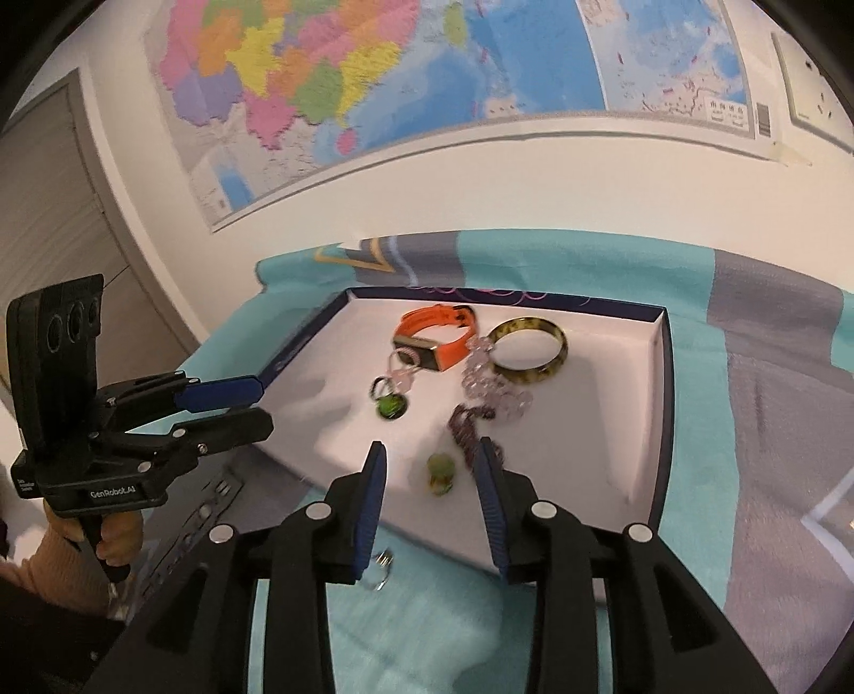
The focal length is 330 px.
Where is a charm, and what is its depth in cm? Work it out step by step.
Pixel: (440, 463)
Opposite edges: (439, 453), (444, 494)
Size in pixels = sqrt((444 - 439)^2 + (494 - 453)^2) = 41 px
True size: about 2.3 cm
Depth = focal length * true size / size in pixels = 330 * 2.3 / 41 = 18.5 cm
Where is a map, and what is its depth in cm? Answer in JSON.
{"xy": [298, 119], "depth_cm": 29.9}
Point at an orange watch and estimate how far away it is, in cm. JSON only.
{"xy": [437, 357], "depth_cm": 23.0}
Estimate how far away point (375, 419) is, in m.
0.227
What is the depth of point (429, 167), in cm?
28.8
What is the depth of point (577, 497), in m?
0.146
